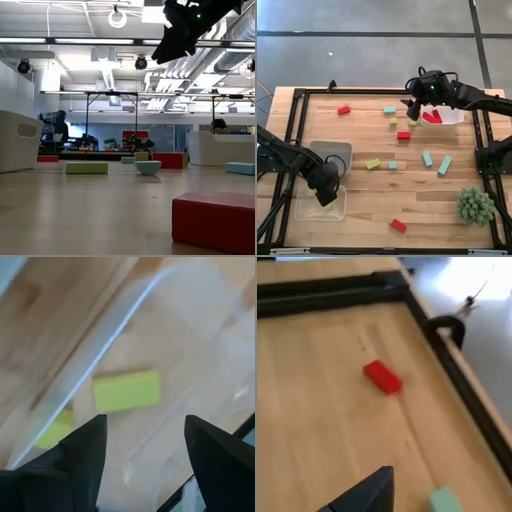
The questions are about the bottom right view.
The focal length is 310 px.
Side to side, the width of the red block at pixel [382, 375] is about 37 millimeters.
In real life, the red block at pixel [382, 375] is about 66 millimeters long.
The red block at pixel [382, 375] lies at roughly 474 millimeters from the camera.
